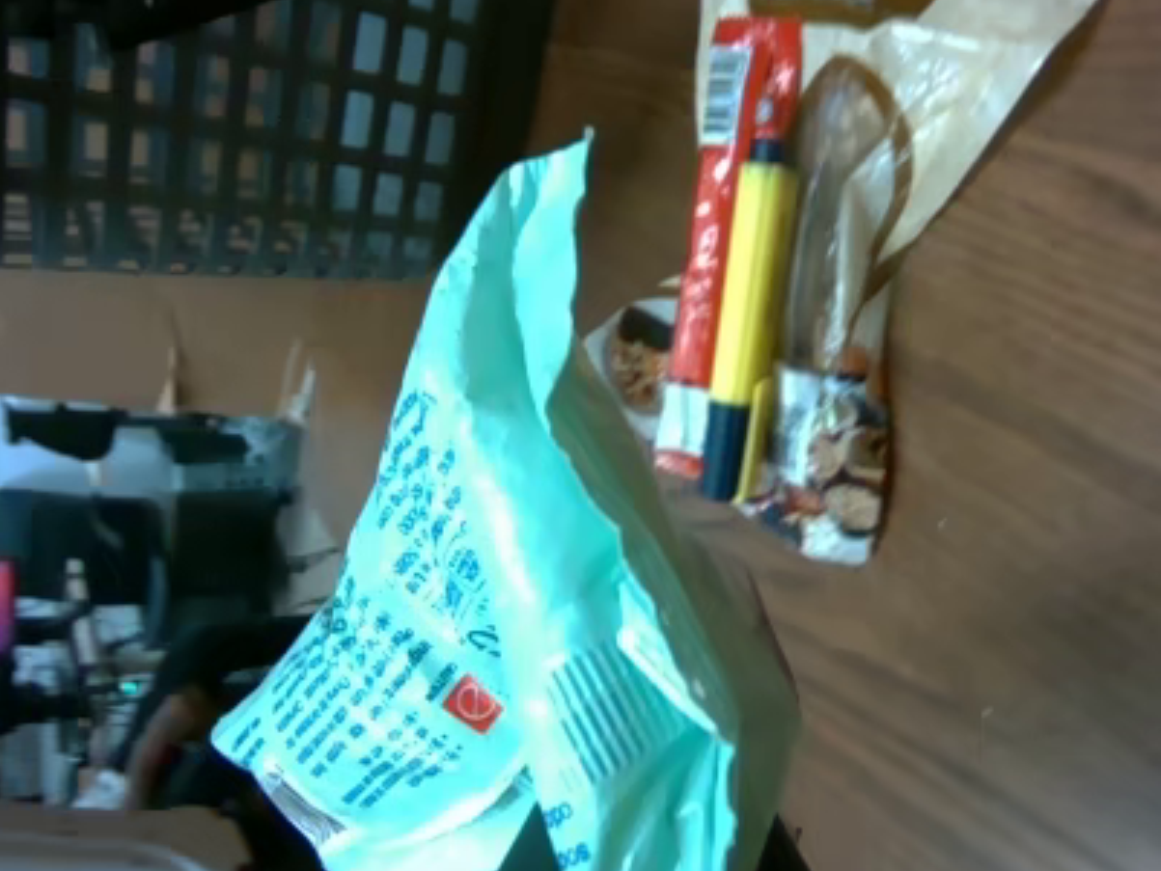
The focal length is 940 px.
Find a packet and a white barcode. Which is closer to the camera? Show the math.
Packet: pixel (870, 68), depth ~ 27.9 cm
White barcode: pixel (728, 59), depth ~ 31.0 cm
Comparison: 27.9 < 31.0
Answer: packet
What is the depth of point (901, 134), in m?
0.28
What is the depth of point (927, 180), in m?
0.29
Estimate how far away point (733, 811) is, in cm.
7.6
